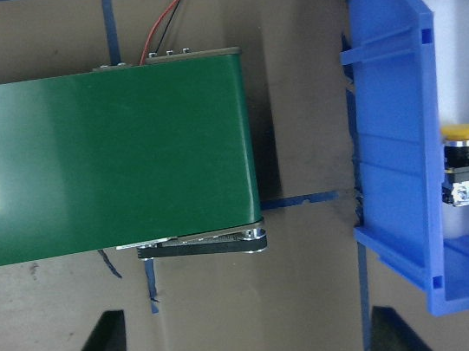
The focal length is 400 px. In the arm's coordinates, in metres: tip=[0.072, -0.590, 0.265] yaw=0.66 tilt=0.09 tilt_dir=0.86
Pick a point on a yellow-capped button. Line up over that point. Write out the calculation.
Yellow-capped button: pixel (463, 131)
Going straight down, the gripper lands at: (209, 217)
Offset right in the image ~ 0.255 m
Offset up in the image ~ 0.071 m
Image right, in the arm's axes = (cos(yaw), sin(yaw)) = (cos(0.66), sin(0.66)) = (0.790, 0.613)
Image up, in the arm's axes = (-sin(yaw), cos(yaw)) = (-0.613, 0.790)
Move = offset right * image right + offset up * image up = 0.255 * (0.790, 0.613) + 0.071 * (-0.613, 0.790) = (0.158, 0.212) m
New position = tip + move = (0.072, -0.590) + (0.158, 0.212) = (0.230, -0.378) m
Distance to move = sqrt(0.158**2 + 0.212**2) = 0.264 m
Already lined up (within 0.02 m)? 0.264 >= 0.02, so no
